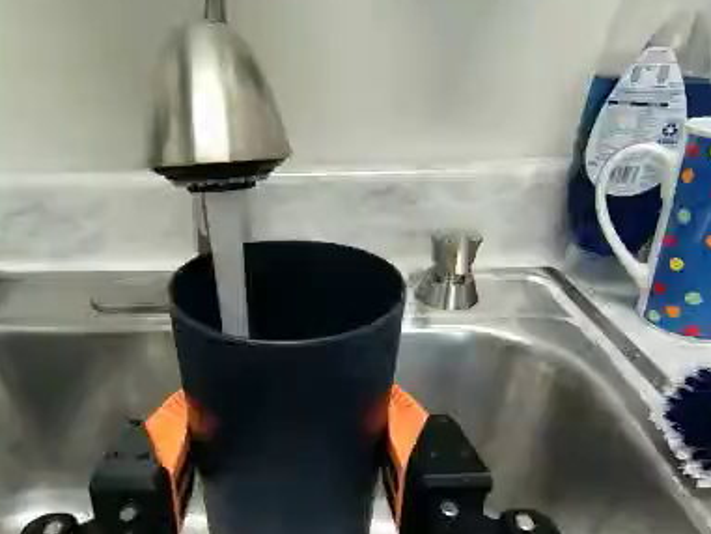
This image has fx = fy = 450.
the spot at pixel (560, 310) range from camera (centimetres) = 40.1
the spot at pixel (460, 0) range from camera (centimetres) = 41.8
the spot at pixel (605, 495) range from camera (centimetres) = 29.6
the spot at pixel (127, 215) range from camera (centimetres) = 43.9
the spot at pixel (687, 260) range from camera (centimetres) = 34.9
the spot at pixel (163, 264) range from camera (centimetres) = 45.5
